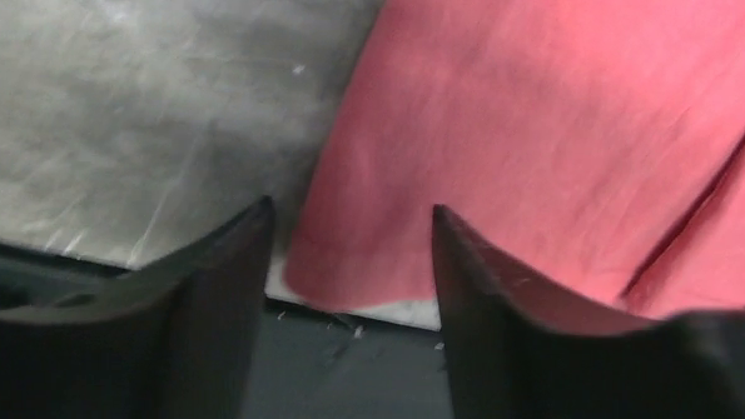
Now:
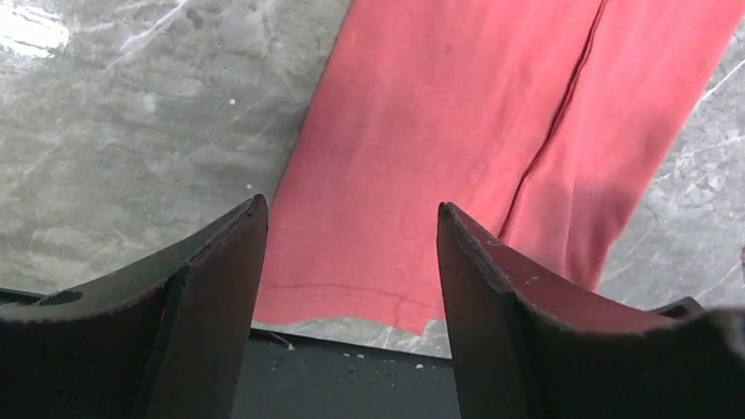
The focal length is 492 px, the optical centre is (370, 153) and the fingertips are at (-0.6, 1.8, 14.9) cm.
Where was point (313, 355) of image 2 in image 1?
[391, 345]
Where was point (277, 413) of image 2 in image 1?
[334, 415]
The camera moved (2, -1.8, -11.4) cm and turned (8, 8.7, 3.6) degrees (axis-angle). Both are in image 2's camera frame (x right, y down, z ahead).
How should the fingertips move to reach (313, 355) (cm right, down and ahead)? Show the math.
Match in image 1: (391, 345)
Lens distortion: small
Without the rotation = (391, 345) rotated by (-8, -8.7, -3.6) degrees = (330, 431)
Shift in y = 431 − 355 = 76 px
Pixels from centre = 431 − 153 = 278 px
Depth = (focal length × move down − pixels from centre × move ahead) / shift = (492 × (-1.8) − 278 × (-11.4)) / 76 = (-885.6 − (-3169.2)) / 76 = 2283.6 / 76 = 30.0 cm
Right of the camera ≈ -3.5 cm
Down from the camera ≈ 12.5 cm
Offset = (right, down, depth) − fingertips = (-3.5, 12.5, 30.0) − (-0.6, 1.8, 14.9) = (-2.9, 10.7, 15.1) cm
If I closed now, would that point be between the fingertips? no
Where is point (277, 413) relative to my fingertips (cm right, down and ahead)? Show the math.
Match in image 1: (334, 415)
Lens distortion: small
Without the rotation = (334, 415) rotated by (-8, -8.7, -3.6) degrees = (271, 523)
Shift in y = 523 − 413 = 110 px
Pixels from centre = 523 − 153 = 370 px
Depth = (focal length × move down − pixels from centre × move ahead) / shift = (492 × (-1.8) − 370 × (-11.4)) / 110 = (-885.6 − (-4218)) / 110 = 3332.4 / 110 = 30.3 cm
Right of the camera ≈ -5.8 cm
Down from the camera ≈ 16.2 cm
Offset = (right, down, depth) − fingertips = (-5.8, 16.2, 30.3) − (-0.6, 1.8, 14.9) = (-5.2, 14.4, 15.4) cm
If I closed now, would that point be between the fingertips? no
